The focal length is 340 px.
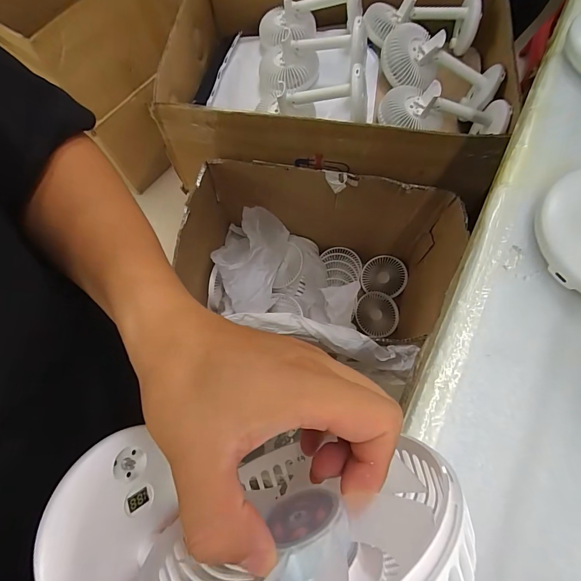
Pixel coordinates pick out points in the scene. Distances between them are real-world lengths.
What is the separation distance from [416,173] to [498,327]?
0.535m

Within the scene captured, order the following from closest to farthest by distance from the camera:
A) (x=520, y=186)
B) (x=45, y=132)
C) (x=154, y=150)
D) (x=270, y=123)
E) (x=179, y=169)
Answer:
1. (x=45, y=132)
2. (x=520, y=186)
3. (x=270, y=123)
4. (x=179, y=169)
5. (x=154, y=150)

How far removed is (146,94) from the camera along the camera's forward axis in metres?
0.975

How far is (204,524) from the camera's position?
0.376ft

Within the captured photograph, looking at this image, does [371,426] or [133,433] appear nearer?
[371,426]

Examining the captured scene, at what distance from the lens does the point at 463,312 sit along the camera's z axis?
245 millimetres

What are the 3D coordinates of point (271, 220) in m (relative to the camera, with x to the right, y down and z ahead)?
(-0.049, -0.181, 0.881)

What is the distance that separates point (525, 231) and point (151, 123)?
1121 mm

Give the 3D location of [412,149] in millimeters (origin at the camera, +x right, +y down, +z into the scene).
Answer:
(230, -265, 640)

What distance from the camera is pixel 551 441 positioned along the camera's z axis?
0.211 meters

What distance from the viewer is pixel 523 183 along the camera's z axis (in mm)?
274

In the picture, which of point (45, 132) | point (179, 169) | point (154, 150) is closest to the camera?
point (45, 132)

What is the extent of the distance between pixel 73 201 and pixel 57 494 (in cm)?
17.5

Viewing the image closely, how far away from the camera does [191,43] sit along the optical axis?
2.705ft

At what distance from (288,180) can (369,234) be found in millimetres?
279

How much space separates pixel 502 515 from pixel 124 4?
1.151m

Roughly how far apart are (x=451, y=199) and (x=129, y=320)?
67.8cm

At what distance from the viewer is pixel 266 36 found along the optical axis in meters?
0.824

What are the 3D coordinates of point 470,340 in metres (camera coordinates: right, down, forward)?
(0.126, 0.035, 0.237)

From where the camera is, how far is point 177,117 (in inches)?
25.85

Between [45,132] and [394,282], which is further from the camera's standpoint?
[394,282]

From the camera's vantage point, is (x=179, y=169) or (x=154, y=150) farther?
(x=154, y=150)

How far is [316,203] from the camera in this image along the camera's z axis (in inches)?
31.47
